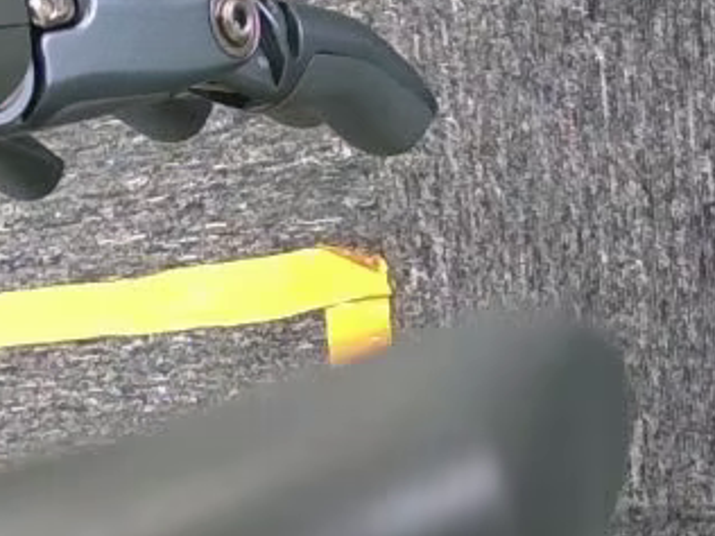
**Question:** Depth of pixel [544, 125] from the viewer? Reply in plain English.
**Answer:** 33.7 cm from the camera.

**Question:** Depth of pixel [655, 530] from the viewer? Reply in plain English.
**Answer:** 33.0 cm from the camera.

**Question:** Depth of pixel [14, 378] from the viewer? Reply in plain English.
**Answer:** 37.4 cm from the camera.

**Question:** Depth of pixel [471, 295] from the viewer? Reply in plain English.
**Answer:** 34.2 cm from the camera.

